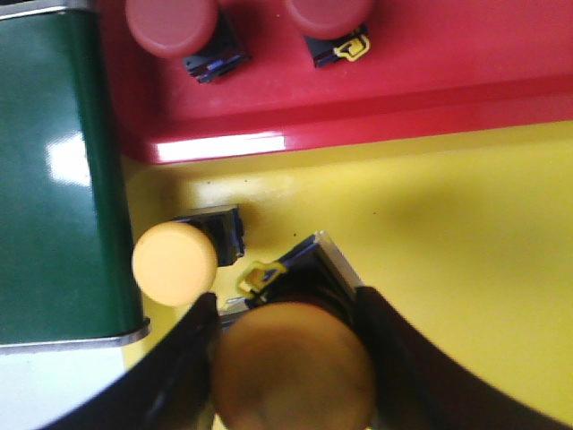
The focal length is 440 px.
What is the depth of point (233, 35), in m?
0.21
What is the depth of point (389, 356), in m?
0.09
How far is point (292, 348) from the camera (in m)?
0.09
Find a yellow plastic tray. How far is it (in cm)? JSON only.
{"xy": [454, 223], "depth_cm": 25.8}
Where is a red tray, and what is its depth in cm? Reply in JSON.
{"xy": [450, 66], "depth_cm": 24.3}
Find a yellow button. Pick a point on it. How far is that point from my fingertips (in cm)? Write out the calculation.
Where the fingertips would meet: pixel (294, 325), depth: about 11.7 cm
Yellow button: pixel (174, 262), depth: about 19.5 cm
Ahead = object depth - fingertip depth = 19.5 - 11.7 = 7.8 cm
Right of the fingertips: about -5.1 cm
Down from the fingertips: about -0.7 cm
Straight-line distance = sqrt(ahead^2 + right^2 + down^2) = sqrt(7.8^2 + (-5.1)^2 + (-0.7)^2) = 9.3 cm
